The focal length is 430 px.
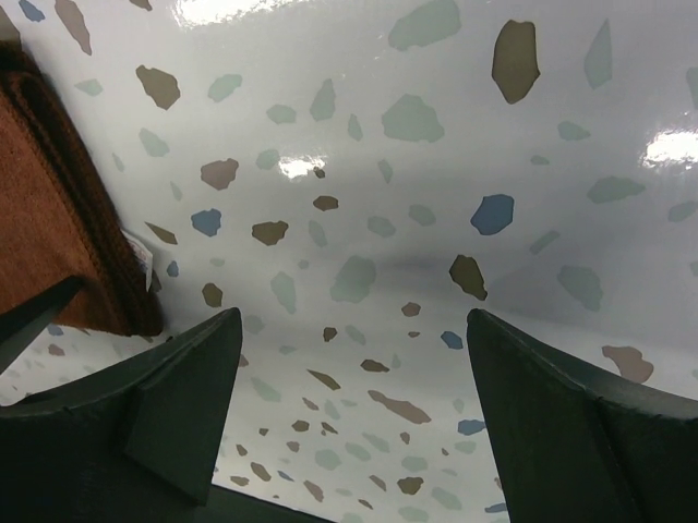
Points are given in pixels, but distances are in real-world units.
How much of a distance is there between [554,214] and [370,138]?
6.4 cm

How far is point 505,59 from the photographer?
4.60 inches

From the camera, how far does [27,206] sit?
8.23 inches

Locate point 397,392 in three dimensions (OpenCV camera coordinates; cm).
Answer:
(1.9, 5.8, 20.0)

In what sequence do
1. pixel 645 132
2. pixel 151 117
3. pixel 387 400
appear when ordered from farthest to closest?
pixel 387 400
pixel 151 117
pixel 645 132

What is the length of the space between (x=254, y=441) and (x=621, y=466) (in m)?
0.25

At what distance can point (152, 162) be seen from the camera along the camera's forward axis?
18.4cm

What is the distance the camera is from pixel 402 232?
0.16m

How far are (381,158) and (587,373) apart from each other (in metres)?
0.09

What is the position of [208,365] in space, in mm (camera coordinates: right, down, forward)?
(-40, 26, 115)

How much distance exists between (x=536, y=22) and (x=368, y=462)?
0.22 meters

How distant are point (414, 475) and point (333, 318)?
10.4 cm

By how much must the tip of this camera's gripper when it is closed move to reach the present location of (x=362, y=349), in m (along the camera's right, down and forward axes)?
(0.004, 0.019, 0.044)

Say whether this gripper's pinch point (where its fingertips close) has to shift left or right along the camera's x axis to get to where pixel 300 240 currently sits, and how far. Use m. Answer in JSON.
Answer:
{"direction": "left", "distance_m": 0.022}

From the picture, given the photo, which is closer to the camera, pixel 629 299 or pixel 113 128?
pixel 629 299

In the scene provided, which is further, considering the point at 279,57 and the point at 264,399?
the point at 264,399

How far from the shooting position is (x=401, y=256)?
0.529 ft

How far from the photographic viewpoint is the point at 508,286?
151mm

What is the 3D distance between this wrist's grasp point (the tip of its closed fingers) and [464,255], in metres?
0.04

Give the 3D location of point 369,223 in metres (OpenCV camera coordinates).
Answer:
(0.004, -0.016, 0.159)

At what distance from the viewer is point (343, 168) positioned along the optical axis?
0.498ft

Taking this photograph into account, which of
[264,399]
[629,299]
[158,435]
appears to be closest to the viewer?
[158,435]

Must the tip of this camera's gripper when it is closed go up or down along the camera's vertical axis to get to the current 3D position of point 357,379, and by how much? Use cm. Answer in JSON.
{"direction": "down", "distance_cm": 3.6}

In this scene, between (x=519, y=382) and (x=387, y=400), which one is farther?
(x=387, y=400)

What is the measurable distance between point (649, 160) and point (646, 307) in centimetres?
4.9

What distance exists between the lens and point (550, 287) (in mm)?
145

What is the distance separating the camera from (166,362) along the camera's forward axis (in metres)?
0.09
